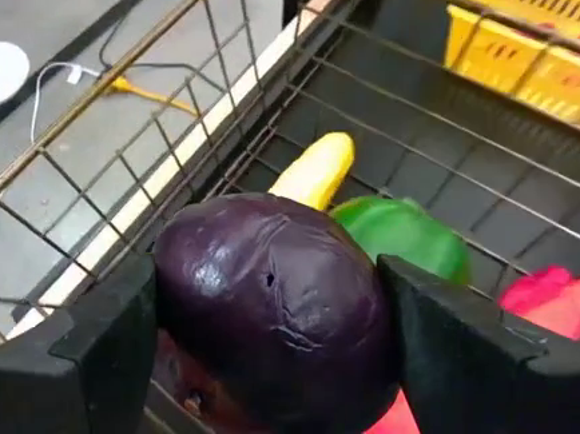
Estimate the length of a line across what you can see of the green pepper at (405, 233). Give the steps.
Real size ≈ 6.2 cm
Endpoints: (330, 213), (466, 250)
Size in the image = √((466 − 330)² + (250 − 213)²) = 141 px
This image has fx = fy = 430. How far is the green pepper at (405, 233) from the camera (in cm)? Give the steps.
Depth = focal length × real size ÷ size in the image = 430 × 6.2 ÷ 141 = 18.9 cm
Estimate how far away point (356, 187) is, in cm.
28.5
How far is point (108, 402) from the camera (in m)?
0.072
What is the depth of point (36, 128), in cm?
138.0
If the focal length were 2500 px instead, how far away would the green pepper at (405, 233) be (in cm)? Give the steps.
Depth = focal length × real size ÷ size in the image = 2500 × 6.2 ÷ 141 = 109.9 cm
